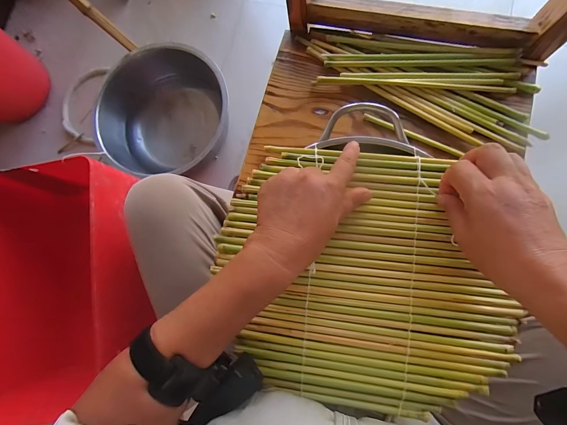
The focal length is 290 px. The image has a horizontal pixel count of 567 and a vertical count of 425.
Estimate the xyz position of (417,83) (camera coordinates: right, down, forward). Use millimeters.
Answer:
(186, -180, 392)

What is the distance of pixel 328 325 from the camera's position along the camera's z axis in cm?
29.7

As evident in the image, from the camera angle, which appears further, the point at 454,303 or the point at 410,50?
the point at 410,50

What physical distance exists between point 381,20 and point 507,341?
41.4cm

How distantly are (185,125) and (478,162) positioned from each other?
34.31 inches

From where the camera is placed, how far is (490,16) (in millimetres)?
362

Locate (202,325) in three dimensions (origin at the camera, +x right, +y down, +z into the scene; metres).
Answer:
(-0.065, 0.091, 0.232)

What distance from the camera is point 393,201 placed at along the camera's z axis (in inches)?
12.12

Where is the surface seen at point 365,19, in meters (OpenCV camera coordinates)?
(0.116, -0.271, 0.397)

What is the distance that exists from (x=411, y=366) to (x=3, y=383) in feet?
1.84

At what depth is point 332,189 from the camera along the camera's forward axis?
0.26m

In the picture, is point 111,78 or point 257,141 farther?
point 111,78

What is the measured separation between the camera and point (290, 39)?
441 mm

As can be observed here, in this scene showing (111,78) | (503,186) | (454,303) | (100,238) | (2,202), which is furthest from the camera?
(111,78)

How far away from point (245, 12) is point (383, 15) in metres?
0.73

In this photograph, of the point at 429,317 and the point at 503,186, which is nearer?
the point at 503,186

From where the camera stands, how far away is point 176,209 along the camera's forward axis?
0.37m

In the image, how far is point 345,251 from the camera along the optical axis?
30.7 cm

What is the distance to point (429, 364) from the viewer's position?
0.28 m

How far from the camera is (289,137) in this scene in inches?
16.15

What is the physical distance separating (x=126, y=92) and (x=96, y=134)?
16.1 centimetres

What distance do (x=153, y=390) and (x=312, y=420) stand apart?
131 mm

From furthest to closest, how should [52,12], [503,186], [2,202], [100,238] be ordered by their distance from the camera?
1. [52,12]
2. [2,202]
3. [100,238]
4. [503,186]
